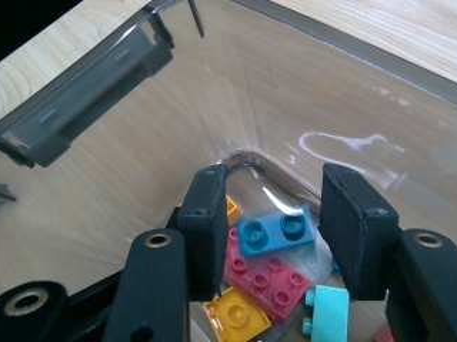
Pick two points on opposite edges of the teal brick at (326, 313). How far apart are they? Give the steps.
Physical size ≈ 2.0 cm
Opposite edges: (312, 313), (347, 313)
Size in the image = 347 − 312 = 35 px
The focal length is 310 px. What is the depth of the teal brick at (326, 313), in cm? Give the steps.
Distance from the camera = focal length × physical size ÷ size in the image = 310 × 2.0 ÷ 35 = 17.7 cm
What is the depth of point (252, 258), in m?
0.195
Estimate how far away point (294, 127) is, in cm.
25.6
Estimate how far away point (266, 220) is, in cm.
20.3
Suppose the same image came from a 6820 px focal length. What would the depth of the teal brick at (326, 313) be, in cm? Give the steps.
Distance from the camera = focal length × physical size ÷ size in the image = 6820 × 2.0 ÷ 35 = 389.7 cm
